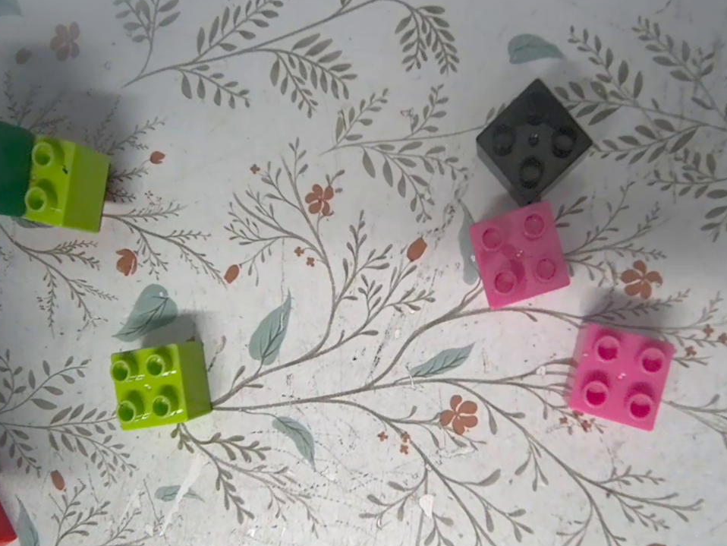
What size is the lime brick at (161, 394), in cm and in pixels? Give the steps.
True size ≈ 3.1 cm
Edge pixels: (154, 347), (166, 425)
Size in pixels = √((166 − 154)² + (425 − 347)²) = 79 px
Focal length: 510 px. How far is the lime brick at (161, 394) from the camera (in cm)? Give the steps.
Depth = focal length × true size ÷ size in pixels = 510 × 3.1 ÷ 79 = 20.0 cm
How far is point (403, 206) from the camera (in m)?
0.22
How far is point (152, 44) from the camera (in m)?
0.23
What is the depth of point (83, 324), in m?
0.24
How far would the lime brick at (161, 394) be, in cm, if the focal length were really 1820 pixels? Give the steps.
Depth = focal length × true size ÷ size in pixels = 1820 × 3.1 ÷ 79 = 71.4 cm
